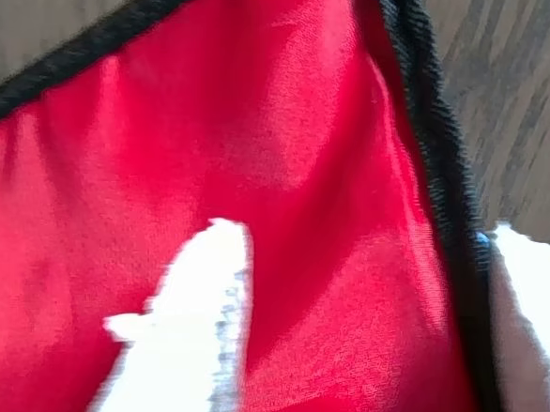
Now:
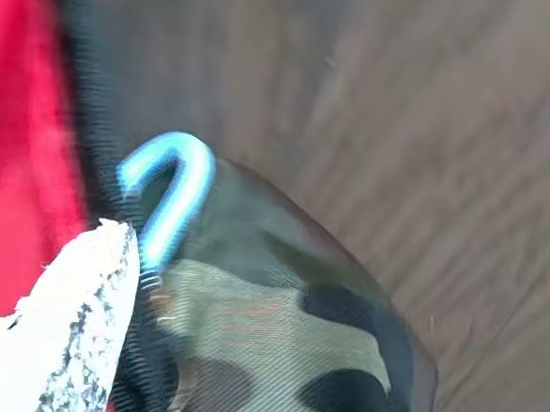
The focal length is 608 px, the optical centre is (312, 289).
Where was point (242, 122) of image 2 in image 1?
[541, 212]
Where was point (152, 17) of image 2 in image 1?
[473, 104]
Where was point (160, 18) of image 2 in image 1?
[481, 105]
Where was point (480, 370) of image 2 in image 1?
out of view
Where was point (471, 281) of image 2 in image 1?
out of view
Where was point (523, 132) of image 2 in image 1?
out of view
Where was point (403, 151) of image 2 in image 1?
out of view
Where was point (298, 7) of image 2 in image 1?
out of view
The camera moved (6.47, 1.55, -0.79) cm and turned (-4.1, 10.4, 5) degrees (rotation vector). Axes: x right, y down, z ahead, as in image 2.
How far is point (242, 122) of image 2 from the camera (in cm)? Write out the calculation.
In image 1: (541, 212)
Lens distortion: small
Corrected for the turn = (541, 212) rotated by (4.1, -10.4, -5) degrees = (415, 158)
Shift in x = 415 − 242 = 173 px
Pixels from centre = 415 − 312 = 103 px
Depth = (focal length × move right − pixels from centre × move ahead) ÷ shift = (608 × 6.47 − 103 × (-0.79)) ÷ 173 = (3933.76 − (-81.37)) ÷ 173 = 4015.13 ÷ 173 = 23.2 cm
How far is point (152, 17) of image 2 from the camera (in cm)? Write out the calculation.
In image 1: (473, 104)
Lens distortion: small
Corrected for the turn = (473, 104) rotated by (4.1, -10.4, -5) degrees = (343, 53)
Shift in x = 343 − 152 = 191 px
Pixels from centre = 343 − 312 = 31 px
Depth = (focal length × move right − pixels from centre × move ahead) ÷ shift = (608 × 6.47 − 31 × (-0.79)) ÷ 191 = (3933.76 − (-24.49)) ÷ 191 = 3958.25 ÷ 191 = 20.7 cm
